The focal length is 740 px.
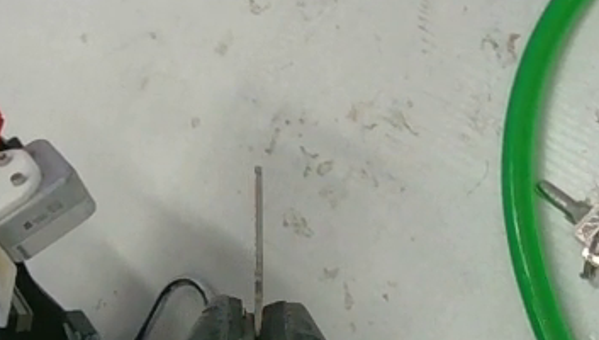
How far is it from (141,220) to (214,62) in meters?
0.107

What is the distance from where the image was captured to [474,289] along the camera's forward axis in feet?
1.077

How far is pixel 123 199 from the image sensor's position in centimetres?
46.9

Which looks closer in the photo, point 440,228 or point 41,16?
point 440,228

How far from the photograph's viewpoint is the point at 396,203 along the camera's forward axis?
14.17 inches

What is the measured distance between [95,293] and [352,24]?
9.08 inches

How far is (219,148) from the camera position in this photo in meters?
0.432

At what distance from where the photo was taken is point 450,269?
33.7 cm

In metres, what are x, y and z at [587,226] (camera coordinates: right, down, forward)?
(0.118, 0.024, 0.304)

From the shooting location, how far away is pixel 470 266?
33.2 cm

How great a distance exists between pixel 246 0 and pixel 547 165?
0.687ft

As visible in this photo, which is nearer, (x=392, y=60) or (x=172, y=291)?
(x=392, y=60)

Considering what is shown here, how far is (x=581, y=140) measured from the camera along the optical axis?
319 millimetres

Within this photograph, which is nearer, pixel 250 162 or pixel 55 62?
pixel 250 162

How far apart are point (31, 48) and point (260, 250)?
283 mm

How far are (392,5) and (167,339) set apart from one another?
22.3 centimetres

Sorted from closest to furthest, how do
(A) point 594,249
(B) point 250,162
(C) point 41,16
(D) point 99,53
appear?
1. (A) point 594,249
2. (B) point 250,162
3. (D) point 99,53
4. (C) point 41,16

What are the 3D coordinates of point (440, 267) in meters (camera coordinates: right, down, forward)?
(0.064, 0.045, 0.340)

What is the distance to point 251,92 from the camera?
1.402 ft

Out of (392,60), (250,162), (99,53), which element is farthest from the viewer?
(99,53)

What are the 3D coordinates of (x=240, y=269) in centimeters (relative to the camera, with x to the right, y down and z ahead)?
(-3.3, 5.5, 40.3)

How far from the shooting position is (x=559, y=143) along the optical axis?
323 mm

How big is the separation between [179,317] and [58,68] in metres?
0.224
